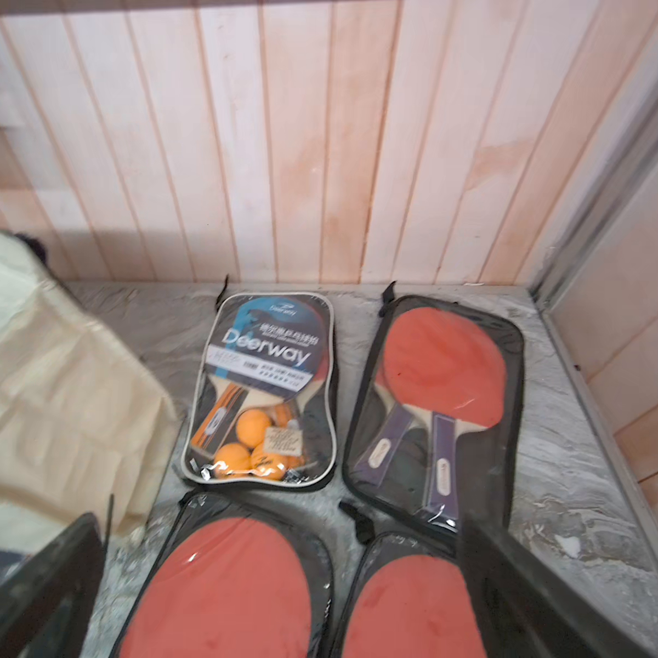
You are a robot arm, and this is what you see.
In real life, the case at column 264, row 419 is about 249 millimetres long.
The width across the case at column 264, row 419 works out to 169 millimetres.
